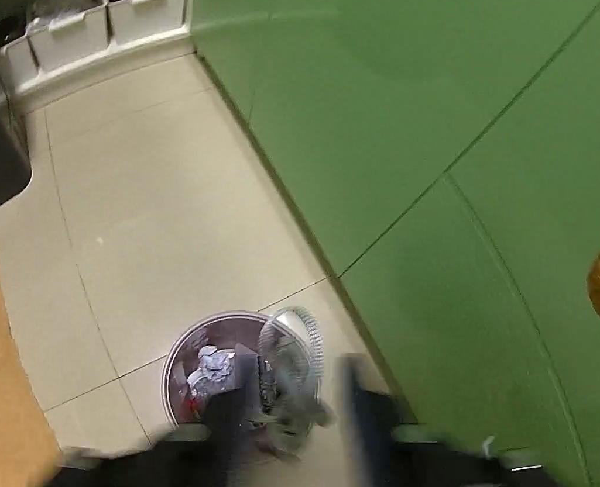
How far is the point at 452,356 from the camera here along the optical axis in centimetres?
44.9

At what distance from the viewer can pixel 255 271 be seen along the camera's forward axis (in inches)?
28.01

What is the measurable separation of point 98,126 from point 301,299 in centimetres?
66.0

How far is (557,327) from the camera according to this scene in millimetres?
278

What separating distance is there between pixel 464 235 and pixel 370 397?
31.7cm

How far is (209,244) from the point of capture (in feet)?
2.341

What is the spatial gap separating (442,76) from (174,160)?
2.087 ft

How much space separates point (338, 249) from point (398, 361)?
22.4 centimetres

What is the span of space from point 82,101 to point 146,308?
620 mm

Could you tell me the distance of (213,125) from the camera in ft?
2.749

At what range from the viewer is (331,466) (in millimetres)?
585

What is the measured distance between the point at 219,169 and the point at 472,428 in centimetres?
71.5

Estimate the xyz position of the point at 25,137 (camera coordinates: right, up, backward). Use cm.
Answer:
(-69.9, 29.3, -69.9)

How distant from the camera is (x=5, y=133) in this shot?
1.759ft

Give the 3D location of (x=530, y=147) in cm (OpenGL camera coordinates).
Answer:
(19.1, 8.5, -24.9)

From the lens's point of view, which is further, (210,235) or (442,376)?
(210,235)

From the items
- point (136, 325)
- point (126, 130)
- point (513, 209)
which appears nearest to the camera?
point (513, 209)

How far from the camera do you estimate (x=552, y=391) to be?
0.298 m

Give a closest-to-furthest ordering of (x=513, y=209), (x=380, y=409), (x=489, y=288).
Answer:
(x=380, y=409) → (x=513, y=209) → (x=489, y=288)

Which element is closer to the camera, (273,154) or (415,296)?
(415,296)

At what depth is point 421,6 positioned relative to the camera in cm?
27.6

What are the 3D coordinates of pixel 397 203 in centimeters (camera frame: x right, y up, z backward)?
(12.3, 5.2, -44.7)

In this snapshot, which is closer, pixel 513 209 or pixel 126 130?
pixel 513 209
